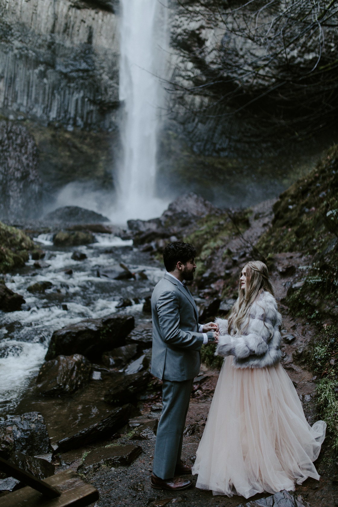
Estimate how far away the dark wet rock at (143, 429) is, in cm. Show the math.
Opposite edges: (130, 438), (158, 419)
Actual size ≈ 39.3 cm
Apparent size = √((158 - 130)² + (438 - 419)²) = 34 px
Focal length ≈ 330 px
Depth = focal length · actual size / apparent size = 330 · 39.3 / 34 = 381.4 cm
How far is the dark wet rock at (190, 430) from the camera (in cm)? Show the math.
Opposite edges: (183, 434), (198, 425)
Actual size ≈ 20.0 cm
Apparent size = √((198 - 183)² + (434 - 425)²) = 17 px
Depth = focal length · actual size / apparent size = 330 · 20.0 / 17 = 388.2 cm
